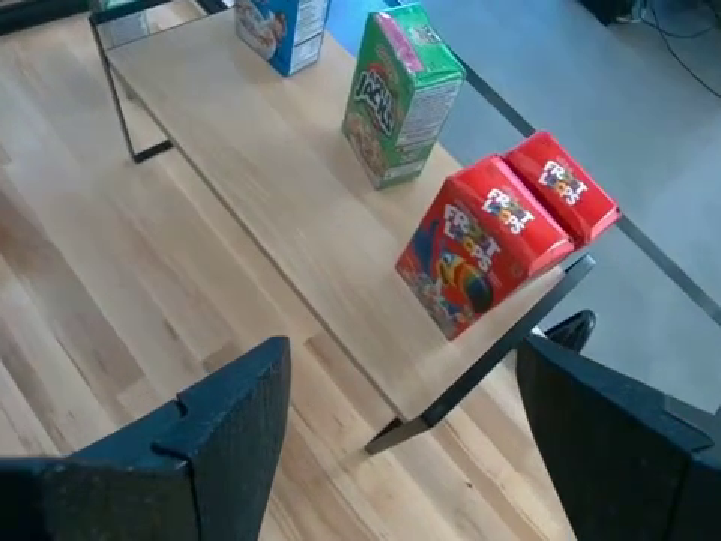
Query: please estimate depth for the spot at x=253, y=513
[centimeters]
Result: About 8.2 centimeters from the camera.
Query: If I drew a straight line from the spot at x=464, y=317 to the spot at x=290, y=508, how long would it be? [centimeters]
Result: Somewhere around 24.1 centimeters.
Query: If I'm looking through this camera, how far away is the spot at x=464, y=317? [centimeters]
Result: Roughly 33.6 centimeters from the viewpoint.
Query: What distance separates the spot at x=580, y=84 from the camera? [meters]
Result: Close to 2.210 meters.
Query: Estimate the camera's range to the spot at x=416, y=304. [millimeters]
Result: About 378 millimeters from the camera.
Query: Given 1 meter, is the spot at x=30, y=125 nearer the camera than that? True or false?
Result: true
